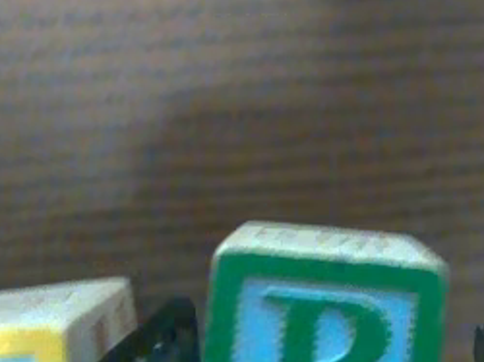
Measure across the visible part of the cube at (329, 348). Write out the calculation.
Real size: about 2.9 cm
Edges: (206, 339), (437, 357)
Size in pixels = sqrt((437 - 206)^2 + (357 - 339)^2) = 232 px
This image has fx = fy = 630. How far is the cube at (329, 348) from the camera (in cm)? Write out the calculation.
Distance = focal length * real size / size in pixels = 630 * 2.9 / 232 = 7.9 cm
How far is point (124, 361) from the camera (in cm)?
7.6
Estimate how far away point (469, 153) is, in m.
0.112
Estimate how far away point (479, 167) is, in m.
0.111
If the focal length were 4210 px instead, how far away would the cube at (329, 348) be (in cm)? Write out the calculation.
Distance = focal length * real size / size in pixels = 4210 * 2.9 / 232 = 52.6 cm
